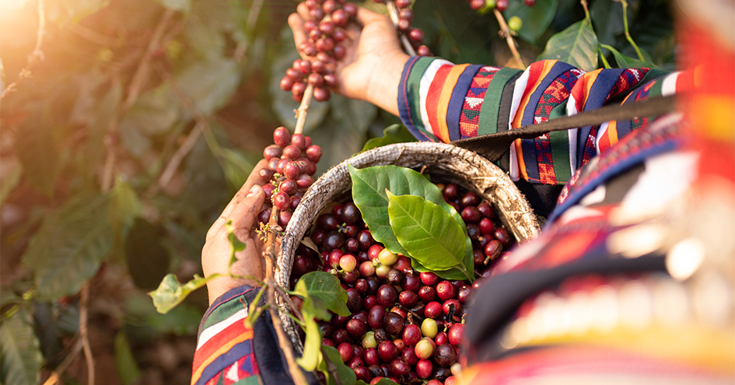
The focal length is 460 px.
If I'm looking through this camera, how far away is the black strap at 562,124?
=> Around 42.4cm.
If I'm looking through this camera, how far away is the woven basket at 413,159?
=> Around 56.8cm.
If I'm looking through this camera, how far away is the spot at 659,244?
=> Around 25.5cm.
